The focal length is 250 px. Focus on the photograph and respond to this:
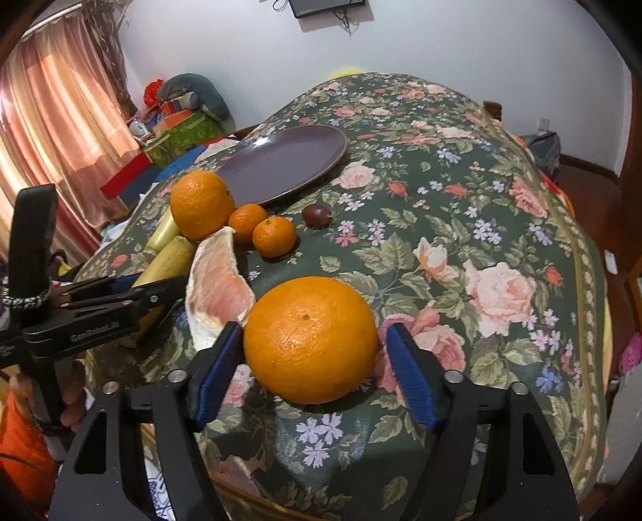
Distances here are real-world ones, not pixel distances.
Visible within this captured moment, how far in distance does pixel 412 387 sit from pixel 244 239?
16.6 centimetres

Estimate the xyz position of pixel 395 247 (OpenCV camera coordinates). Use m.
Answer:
(0.056, -0.012, 0.165)

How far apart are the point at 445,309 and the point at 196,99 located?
72.35 inches

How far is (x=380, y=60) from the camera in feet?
3.224

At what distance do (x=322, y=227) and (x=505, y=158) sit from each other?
0.255 m

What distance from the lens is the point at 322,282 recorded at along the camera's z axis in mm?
112

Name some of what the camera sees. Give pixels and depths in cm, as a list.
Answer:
- dark round fruit (317, 215): 19.2 cm
- purple plate (281, 160): 31.3 cm

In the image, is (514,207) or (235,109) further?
(235,109)

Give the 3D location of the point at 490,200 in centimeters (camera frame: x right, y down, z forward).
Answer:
(16.7, -6.2, 18.6)

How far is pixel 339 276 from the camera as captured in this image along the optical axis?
0.159 meters

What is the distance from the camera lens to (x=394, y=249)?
164mm

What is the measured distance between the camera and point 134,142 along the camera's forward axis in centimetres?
130.6

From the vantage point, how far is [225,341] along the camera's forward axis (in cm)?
9.3

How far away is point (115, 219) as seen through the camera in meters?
0.953

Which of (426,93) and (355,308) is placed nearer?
(355,308)

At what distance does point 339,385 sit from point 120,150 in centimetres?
200.4

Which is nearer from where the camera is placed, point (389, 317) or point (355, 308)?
point (355, 308)

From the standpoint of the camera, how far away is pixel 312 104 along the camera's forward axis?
0.471 meters
